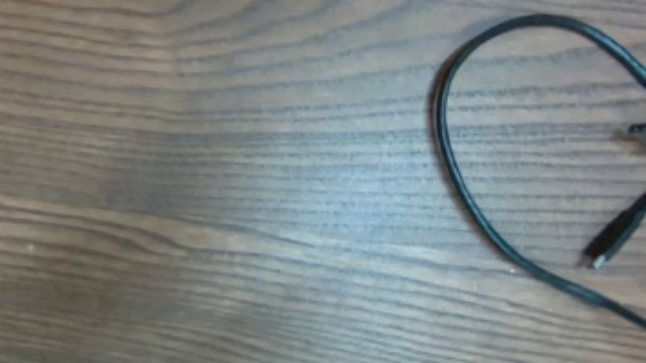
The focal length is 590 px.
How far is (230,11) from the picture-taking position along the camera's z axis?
289 millimetres

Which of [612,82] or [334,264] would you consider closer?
[334,264]

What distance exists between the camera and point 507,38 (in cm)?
30.6

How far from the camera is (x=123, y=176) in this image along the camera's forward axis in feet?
0.899

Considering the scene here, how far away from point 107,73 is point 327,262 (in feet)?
0.461

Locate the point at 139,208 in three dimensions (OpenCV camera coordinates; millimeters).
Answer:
(-88, 13, 274)

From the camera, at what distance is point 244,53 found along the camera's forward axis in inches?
11.33

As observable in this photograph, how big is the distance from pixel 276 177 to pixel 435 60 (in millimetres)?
96

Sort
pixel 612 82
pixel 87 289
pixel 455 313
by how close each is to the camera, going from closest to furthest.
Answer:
pixel 87 289 < pixel 455 313 < pixel 612 82

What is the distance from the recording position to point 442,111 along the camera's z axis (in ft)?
0.971

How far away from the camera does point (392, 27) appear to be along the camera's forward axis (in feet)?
0.980

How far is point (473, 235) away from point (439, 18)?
0.348 feet

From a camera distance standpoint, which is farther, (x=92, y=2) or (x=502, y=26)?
(x=502, y=26)

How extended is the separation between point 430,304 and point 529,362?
0.182 ft

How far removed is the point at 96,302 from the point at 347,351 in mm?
123

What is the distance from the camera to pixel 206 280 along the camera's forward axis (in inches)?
10.81

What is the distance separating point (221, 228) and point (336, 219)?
56 millimetres

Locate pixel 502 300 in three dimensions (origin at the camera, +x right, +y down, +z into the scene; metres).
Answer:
(0.085, 0.058, 0.293)

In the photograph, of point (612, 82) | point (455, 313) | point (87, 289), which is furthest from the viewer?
point (612, 82)

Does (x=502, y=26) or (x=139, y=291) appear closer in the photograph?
(x=139, y=291)

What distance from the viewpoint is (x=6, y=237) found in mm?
263

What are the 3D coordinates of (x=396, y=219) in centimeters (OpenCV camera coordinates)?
(3.4, 1.9, 29.0)

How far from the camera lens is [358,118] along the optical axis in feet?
0.959
